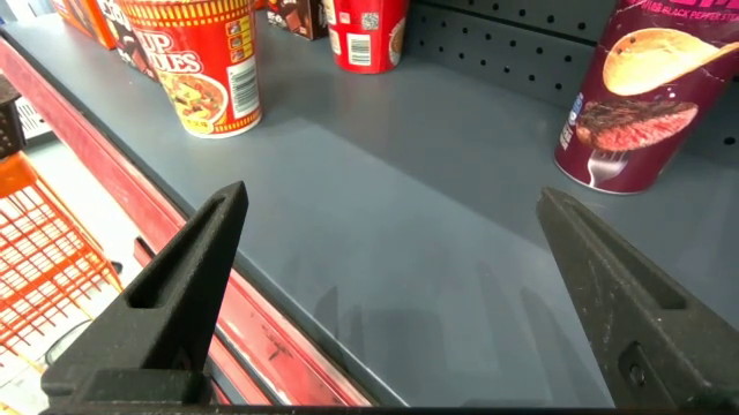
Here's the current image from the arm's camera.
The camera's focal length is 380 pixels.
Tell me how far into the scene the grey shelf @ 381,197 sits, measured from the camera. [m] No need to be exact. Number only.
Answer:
0.22
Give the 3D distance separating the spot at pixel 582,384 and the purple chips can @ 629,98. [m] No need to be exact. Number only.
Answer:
0.15
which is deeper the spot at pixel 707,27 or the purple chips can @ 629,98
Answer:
purple chips can @ 629,98
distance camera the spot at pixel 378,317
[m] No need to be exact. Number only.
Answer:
0.17
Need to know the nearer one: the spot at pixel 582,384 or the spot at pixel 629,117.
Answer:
spot at pixel 582,384
